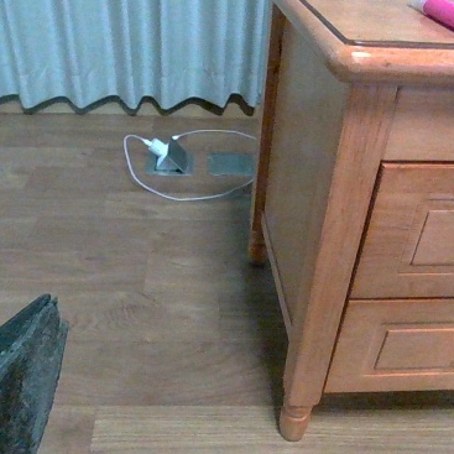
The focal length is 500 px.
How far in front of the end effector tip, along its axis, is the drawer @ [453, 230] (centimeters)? About 30 cm along the axis.
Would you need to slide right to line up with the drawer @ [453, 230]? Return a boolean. True
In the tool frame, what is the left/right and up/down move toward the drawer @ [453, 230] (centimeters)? Go 21 cm to the right and 17 cm down.
